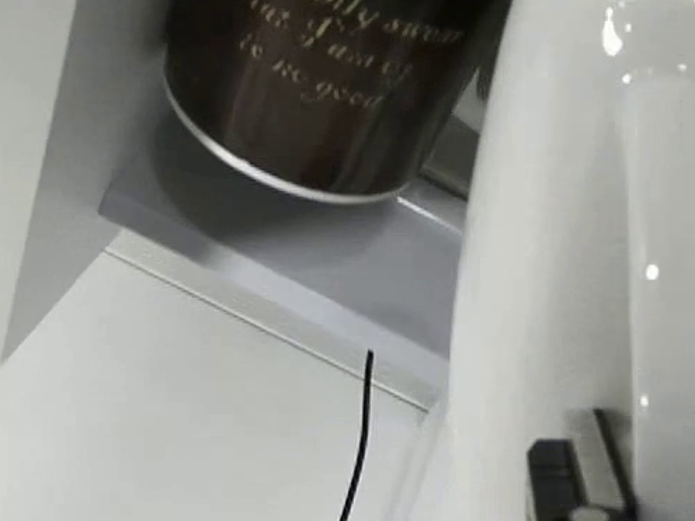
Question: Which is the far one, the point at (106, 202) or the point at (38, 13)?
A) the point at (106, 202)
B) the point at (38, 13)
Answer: A)

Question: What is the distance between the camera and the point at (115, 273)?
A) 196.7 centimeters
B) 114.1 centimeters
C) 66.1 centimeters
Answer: B)

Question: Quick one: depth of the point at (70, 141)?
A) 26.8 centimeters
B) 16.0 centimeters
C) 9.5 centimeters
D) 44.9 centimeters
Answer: A)

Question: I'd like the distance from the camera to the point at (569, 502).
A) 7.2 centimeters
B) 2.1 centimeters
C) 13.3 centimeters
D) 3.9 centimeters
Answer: C)

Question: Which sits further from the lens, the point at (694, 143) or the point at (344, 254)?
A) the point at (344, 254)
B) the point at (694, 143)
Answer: A)

